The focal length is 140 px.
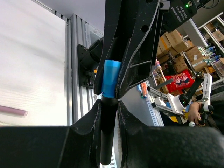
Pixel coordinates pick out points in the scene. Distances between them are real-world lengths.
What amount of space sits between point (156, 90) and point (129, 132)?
897 millimetres

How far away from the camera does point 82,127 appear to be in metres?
0.075

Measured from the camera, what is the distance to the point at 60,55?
471mm

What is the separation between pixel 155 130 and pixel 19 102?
0.355 meters

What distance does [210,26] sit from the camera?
11.770 ft

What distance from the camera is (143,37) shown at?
0.142 metres

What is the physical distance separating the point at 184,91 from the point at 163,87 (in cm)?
60.4

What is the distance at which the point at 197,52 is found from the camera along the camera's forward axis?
3433mm

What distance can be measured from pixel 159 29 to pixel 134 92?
57.0cm

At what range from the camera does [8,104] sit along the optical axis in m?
0.292

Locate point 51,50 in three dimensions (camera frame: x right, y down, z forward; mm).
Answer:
(-205, -115, 453)

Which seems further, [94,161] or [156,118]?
[156,118]

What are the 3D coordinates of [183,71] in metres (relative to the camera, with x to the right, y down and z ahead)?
(1.832, -0.363, 3.495)

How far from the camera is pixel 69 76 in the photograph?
0.470 metres

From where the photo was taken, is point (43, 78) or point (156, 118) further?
point (156, 118)

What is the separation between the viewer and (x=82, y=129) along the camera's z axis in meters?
0.071

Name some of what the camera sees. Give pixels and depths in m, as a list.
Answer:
- purplish stick [13, 110]: 0.289 m
- black-barrelled pen [106, 140]: 0.139 m

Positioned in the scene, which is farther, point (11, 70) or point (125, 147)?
point (11, 70)
